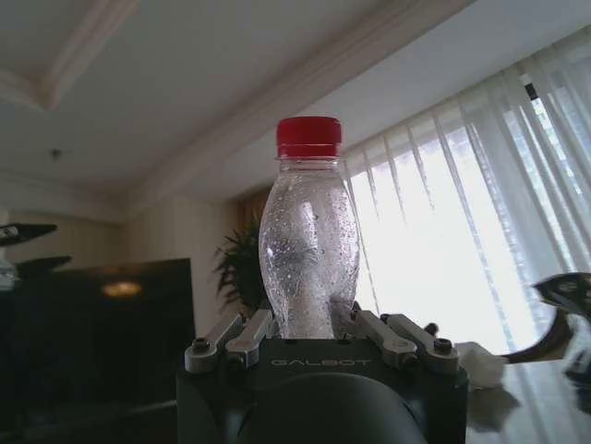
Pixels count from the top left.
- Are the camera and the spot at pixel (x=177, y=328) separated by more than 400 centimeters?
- No
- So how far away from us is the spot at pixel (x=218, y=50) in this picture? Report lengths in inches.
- 76.6 inches.
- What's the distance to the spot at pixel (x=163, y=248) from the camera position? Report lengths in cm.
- Looks like 286.9 centimeters.
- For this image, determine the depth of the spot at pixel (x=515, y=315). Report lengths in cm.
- 203.6 centimeters or so.
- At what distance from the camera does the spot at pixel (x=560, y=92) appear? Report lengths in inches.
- Maybe 82.9 inches.
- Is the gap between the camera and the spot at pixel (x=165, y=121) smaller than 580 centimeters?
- Yes
